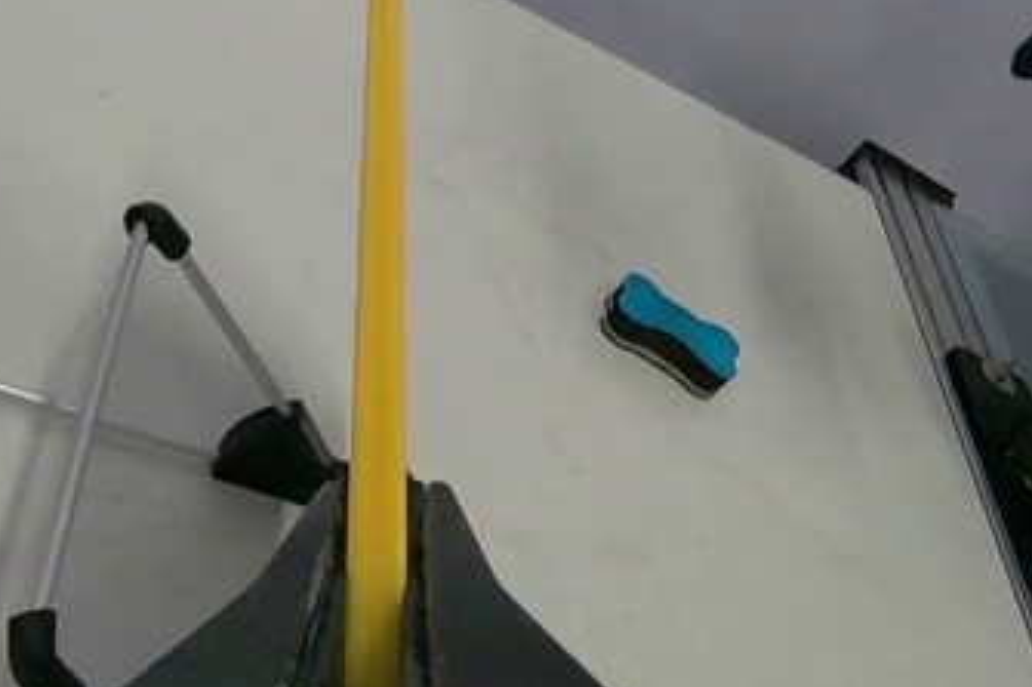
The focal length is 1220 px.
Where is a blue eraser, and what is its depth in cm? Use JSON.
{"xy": [645, 325], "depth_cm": 60.6}
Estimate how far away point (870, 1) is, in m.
0.852
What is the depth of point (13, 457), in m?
0.401
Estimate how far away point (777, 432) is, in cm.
64.2
